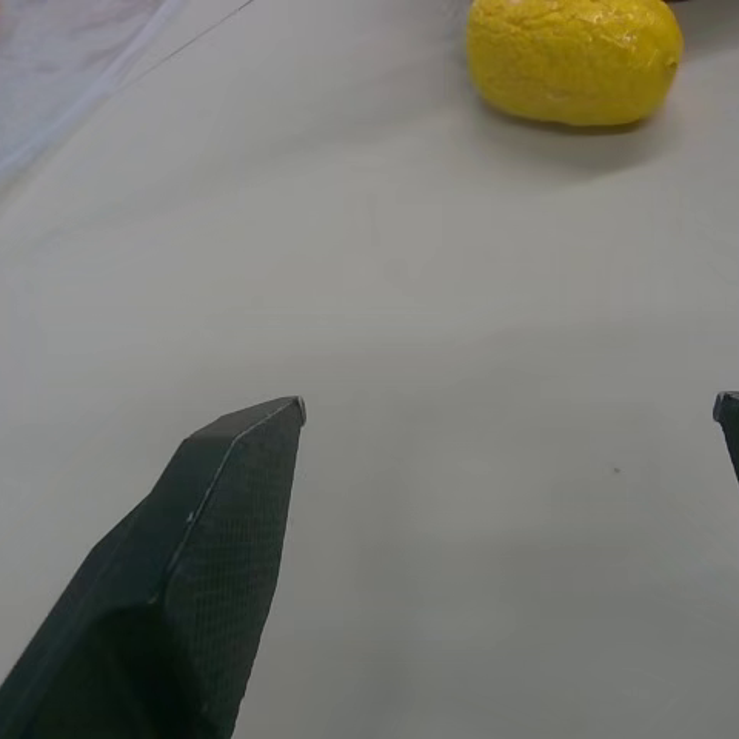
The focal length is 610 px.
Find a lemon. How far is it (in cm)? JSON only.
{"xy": [576, 62], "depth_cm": 19.0}
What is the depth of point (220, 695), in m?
0.065
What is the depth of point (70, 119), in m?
0.314
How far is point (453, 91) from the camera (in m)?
0.246
